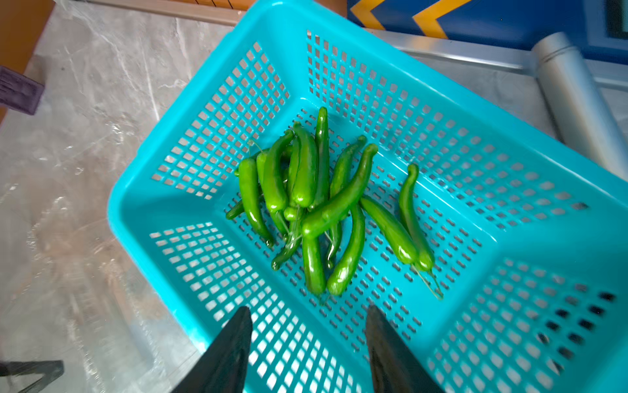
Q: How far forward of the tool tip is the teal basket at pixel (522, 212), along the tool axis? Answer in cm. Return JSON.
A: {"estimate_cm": 9.7}
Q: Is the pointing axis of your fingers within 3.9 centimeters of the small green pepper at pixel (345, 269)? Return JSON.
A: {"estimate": false}
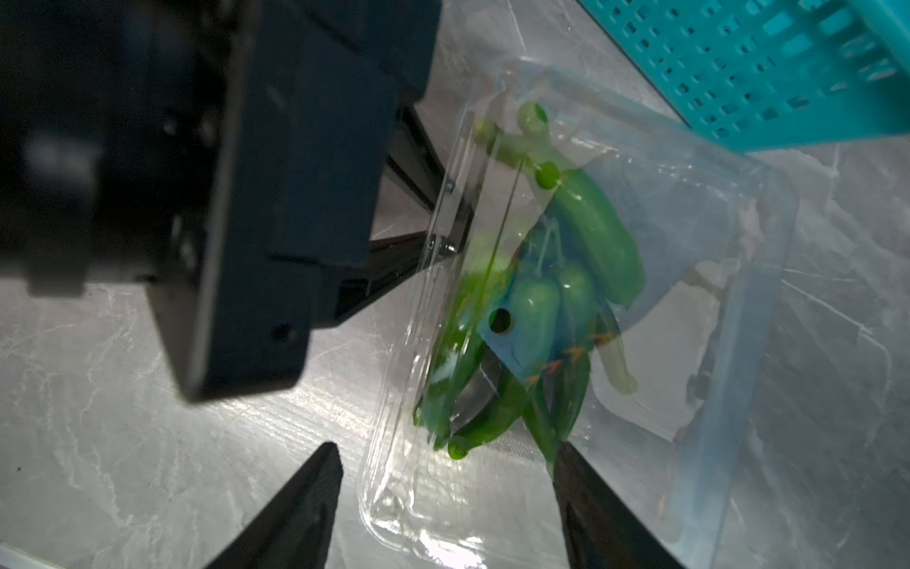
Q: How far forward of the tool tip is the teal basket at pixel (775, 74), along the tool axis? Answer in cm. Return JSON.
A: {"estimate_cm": 9.9}
